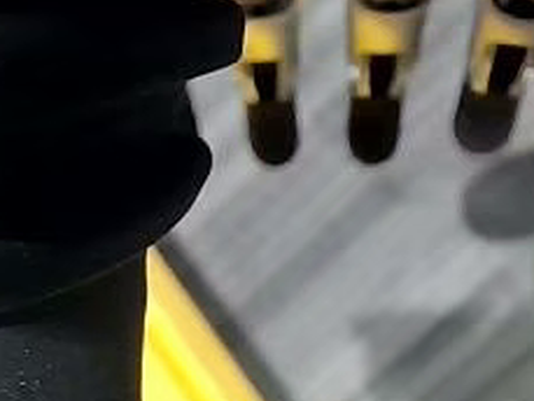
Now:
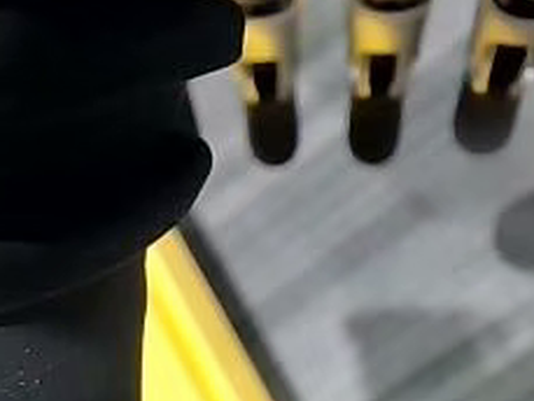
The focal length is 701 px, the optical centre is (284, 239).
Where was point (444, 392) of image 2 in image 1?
[431, 369]
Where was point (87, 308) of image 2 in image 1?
on the gripper
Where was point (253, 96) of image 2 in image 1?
on the gripper
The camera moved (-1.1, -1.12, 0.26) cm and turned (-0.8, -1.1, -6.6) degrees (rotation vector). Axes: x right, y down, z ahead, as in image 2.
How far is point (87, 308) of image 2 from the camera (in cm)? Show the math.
Match in image 1: it moves with the camera, so can't triangulate
Depth by eye: about 6.8 cm
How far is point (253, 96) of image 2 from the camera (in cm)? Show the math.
Match in image 1: it moves with the camera, so can't triangulate
Depth by eye: about 20.0 cm
